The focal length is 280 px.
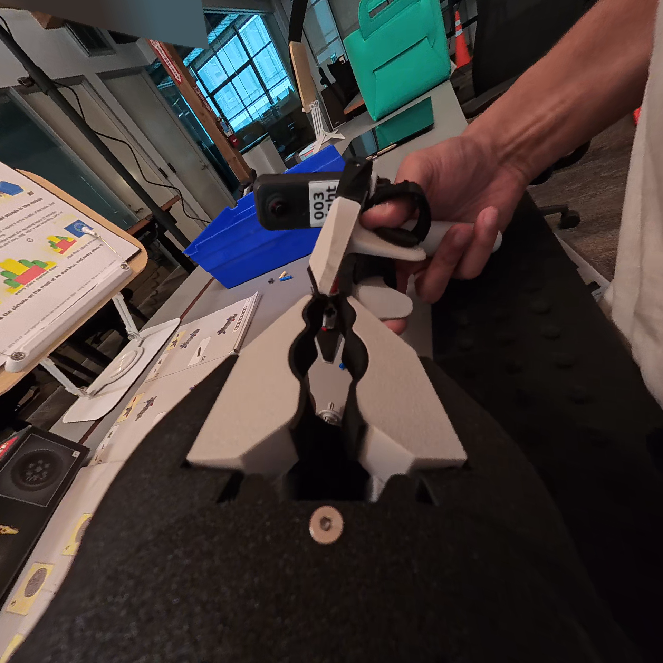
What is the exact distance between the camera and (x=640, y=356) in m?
0.142

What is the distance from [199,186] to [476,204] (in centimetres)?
593.5

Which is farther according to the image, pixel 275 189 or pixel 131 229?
pixel 131 229

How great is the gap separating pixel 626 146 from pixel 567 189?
0.362 meters

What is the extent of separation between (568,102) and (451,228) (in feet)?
0.399

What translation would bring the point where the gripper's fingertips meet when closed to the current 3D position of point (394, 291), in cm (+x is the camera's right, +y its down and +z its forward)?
(4.5, -1.4, 4.9)

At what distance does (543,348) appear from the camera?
0.164 m

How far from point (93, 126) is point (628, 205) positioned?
18.161 feet

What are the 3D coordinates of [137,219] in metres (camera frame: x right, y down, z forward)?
(-2.740, -1.576, 3.924)

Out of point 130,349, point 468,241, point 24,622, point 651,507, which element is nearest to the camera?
point 651,507

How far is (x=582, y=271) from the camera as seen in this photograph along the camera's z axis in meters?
0.222

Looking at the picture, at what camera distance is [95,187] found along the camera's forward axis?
11.781 ft

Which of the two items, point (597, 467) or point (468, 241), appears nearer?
point (597, 467)

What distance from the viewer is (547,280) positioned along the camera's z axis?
0.642 ft

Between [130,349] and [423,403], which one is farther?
[130,349]

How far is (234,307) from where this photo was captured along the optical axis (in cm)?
47.4

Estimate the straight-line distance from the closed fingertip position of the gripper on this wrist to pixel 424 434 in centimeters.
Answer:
9.5

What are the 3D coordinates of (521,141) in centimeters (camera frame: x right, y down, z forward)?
(14.2, -14.2, 20.7)

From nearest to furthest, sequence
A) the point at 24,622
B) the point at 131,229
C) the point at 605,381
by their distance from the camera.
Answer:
the point at 605,381
the point at 24,622
the point at 131,229

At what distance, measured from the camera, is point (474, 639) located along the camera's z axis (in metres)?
0.038

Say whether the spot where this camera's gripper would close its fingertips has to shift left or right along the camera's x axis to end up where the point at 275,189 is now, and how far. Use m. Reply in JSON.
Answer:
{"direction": "left", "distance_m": 0.046}

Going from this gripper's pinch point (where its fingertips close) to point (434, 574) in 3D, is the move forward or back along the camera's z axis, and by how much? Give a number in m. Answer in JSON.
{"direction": "back", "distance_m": 0.109}

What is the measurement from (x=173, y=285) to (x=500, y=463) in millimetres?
4357

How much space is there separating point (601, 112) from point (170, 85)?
21.827 ft

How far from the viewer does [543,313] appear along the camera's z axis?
18.0 cm

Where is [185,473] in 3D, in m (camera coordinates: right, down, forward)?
(-0.032, 0.031, 0.061)

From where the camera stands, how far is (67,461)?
1.081 feet
